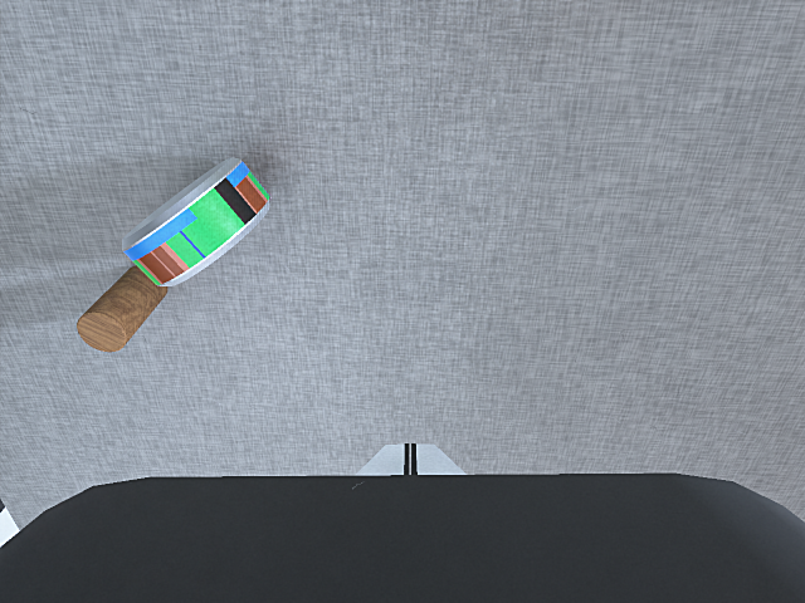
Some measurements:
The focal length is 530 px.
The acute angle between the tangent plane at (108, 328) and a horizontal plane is 1 deg.
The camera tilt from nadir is 32 deg.
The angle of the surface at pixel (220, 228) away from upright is 49 deg.
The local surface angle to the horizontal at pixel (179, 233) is 17 deg.
